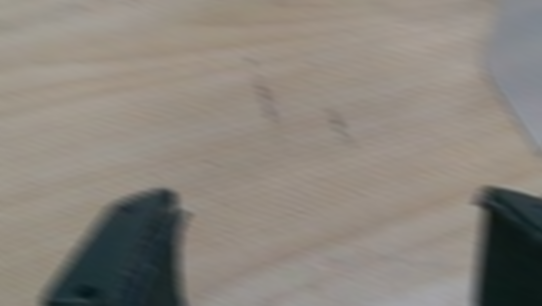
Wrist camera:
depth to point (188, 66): 8.9 inches.
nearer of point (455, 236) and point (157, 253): Point (157, 253).
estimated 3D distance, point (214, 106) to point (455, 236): 3.6 inches.
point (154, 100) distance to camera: 8.6 inches.
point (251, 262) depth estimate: 7.2 inches.
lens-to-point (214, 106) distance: 8.5 inches.
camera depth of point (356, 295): 6.9 inches.
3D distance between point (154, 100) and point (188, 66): 0.7 inches.
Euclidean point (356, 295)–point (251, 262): 1.3 inches.
